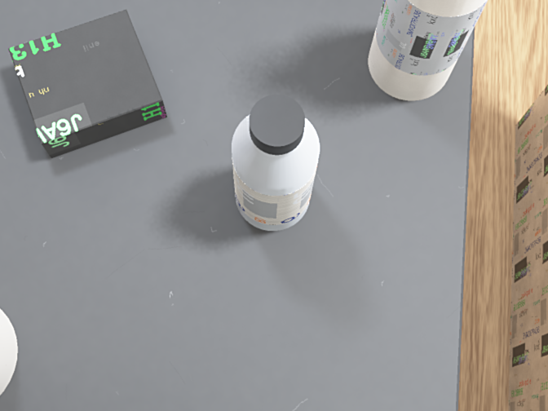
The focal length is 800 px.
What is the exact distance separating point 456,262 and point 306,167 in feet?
0.480

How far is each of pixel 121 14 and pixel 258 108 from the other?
17.9 centimetres

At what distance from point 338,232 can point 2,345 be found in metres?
0.225

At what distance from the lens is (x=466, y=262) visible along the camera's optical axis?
151.0 cm

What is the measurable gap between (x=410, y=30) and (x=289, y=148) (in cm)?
12.2

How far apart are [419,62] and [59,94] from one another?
238 mm

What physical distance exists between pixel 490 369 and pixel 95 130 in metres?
1.104

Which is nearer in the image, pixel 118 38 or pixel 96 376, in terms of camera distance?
pixel 96 376

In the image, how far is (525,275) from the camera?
1.420 metres

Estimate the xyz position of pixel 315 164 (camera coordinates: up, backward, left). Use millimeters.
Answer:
(24, -460, -24)

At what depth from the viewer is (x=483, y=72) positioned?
5.347 feet

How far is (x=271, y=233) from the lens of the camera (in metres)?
0.541

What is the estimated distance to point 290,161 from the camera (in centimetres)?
44.3

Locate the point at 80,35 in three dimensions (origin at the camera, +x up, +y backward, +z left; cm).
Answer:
(11.6, -55.0, 13.2)

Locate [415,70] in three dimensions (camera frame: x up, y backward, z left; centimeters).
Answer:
(8.9, -52.8, -9.4)

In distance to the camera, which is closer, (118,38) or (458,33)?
(458,33)

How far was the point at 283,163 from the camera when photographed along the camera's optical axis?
1.450 feet

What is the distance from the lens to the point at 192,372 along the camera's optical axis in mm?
512

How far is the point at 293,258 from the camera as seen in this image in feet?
1.758

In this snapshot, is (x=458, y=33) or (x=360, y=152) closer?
(x=458, y=33)

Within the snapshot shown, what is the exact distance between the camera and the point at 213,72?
575mm
